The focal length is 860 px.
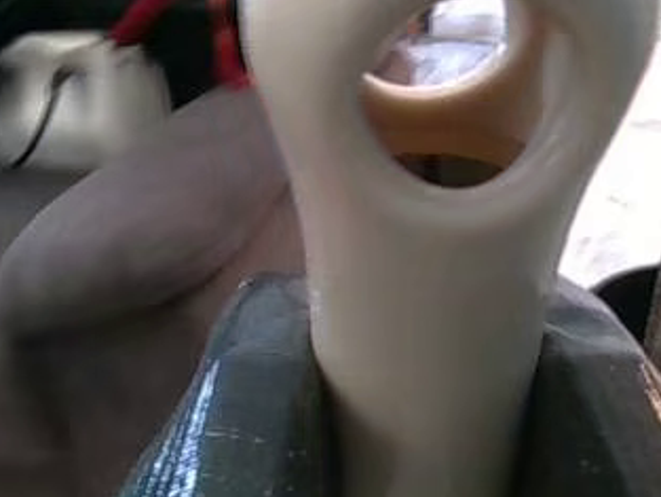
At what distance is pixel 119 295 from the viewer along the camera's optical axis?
815mm

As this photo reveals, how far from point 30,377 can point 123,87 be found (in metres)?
0.39

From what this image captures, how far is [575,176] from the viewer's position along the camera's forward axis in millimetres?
65

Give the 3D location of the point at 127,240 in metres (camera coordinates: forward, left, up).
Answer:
(0.818, 0.191, 0.008)

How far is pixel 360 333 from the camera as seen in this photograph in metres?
0.07

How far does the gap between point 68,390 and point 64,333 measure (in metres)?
0.07

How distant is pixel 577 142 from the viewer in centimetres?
6.4

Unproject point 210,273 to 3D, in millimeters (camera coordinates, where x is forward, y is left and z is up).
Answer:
(837, 116, -24)

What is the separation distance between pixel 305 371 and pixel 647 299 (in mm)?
1074

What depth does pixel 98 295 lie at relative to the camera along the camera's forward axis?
81.7cm

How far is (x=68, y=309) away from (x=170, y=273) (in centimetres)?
10.7

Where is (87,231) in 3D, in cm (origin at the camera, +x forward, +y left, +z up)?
(83.3, 23.3, 1.6)

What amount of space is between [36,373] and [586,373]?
0.89m

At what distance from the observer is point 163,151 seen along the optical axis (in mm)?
920

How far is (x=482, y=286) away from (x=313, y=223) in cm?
1.4

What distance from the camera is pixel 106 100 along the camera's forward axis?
108.7 centimetres

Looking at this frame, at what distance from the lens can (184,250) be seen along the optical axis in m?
0.82

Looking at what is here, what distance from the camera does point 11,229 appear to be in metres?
1.00
